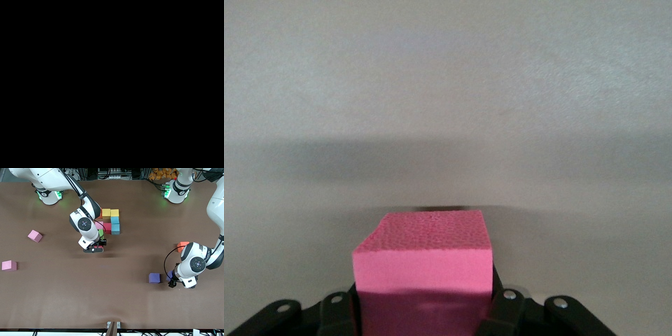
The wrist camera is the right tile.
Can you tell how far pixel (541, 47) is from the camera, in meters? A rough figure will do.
About 0.17 m
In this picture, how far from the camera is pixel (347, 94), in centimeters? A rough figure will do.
About 19 cm
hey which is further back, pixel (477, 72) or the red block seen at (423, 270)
Pixel (477, 72)
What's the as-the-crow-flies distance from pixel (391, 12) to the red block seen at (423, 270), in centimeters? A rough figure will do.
About 16 cm
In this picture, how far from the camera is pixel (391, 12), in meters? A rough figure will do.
About 0.17 m
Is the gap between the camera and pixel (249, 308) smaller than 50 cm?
Yes
